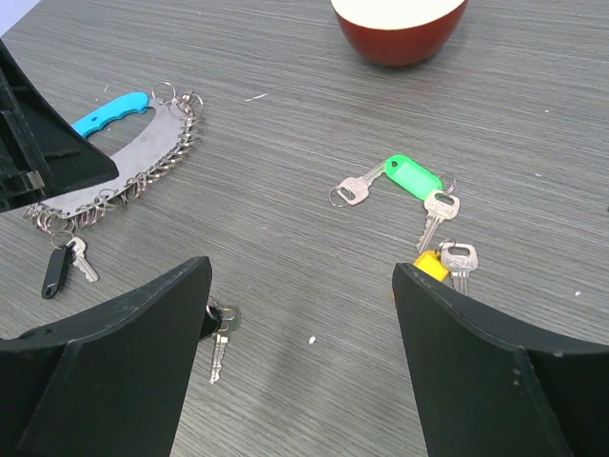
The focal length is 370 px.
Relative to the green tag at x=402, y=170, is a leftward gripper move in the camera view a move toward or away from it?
away from
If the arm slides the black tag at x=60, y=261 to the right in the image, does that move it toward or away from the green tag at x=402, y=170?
toward
